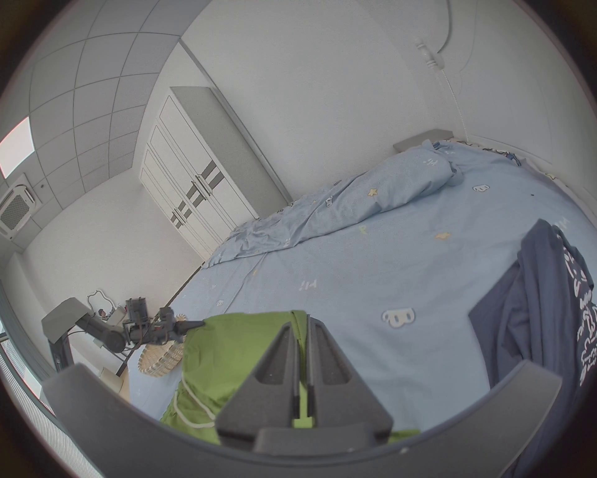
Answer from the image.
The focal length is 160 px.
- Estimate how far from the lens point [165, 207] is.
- ~6.0 feet
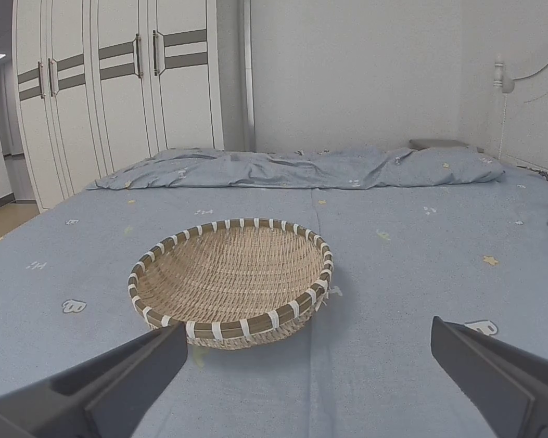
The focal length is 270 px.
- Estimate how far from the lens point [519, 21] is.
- ~2.6 feet
